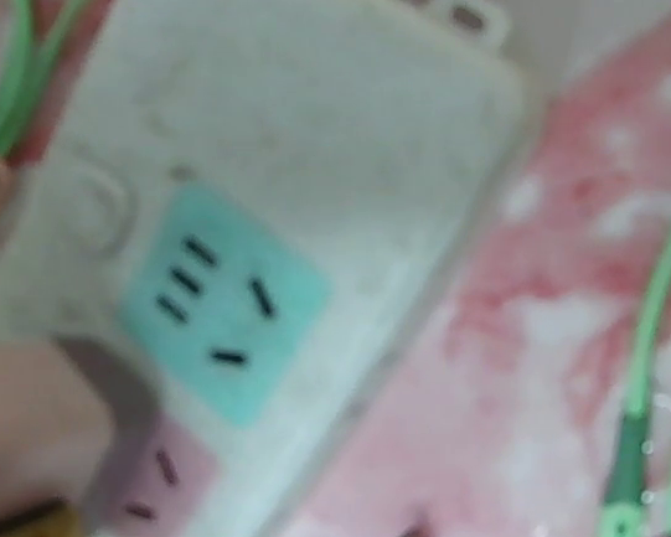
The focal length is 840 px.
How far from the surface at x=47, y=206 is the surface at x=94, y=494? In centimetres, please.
6.0 centimetres.
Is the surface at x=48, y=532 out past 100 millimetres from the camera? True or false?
True.
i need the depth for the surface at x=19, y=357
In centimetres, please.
13.4 centimetres.
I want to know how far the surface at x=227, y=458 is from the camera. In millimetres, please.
150 millimetres.
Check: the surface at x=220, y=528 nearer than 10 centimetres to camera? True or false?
False.
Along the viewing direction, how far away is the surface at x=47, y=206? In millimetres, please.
158 millimetres.
